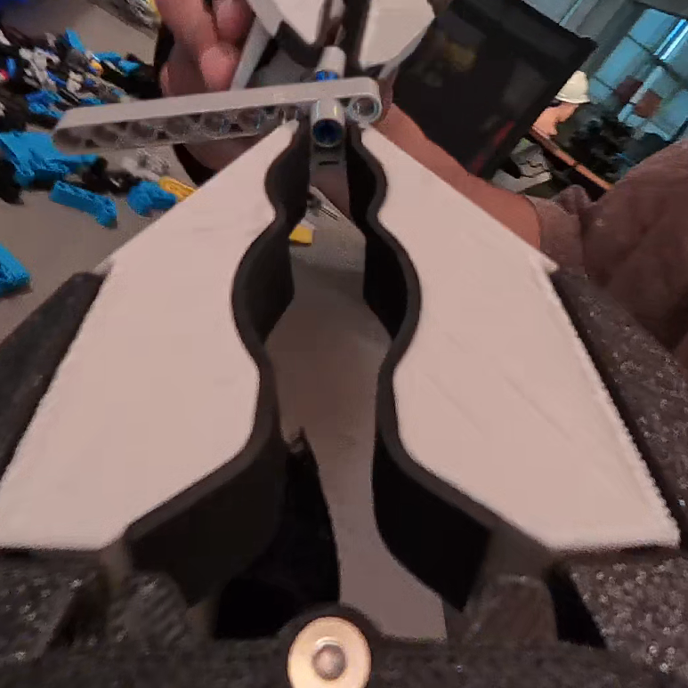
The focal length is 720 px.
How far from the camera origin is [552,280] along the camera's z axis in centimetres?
9.4

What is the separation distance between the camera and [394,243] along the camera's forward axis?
0.100 m

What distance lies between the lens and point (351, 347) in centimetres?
41.7

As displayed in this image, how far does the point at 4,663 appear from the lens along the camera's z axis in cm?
6.1

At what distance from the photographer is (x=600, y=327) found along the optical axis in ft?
0.288
